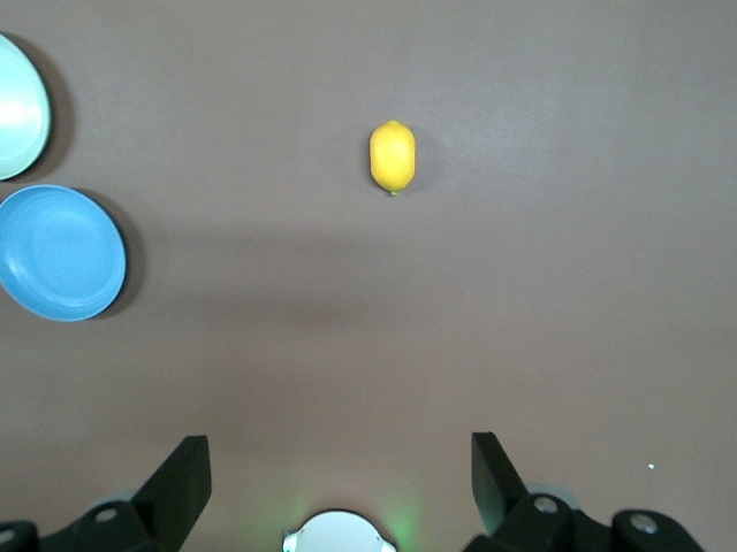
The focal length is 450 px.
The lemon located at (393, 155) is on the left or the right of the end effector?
Right

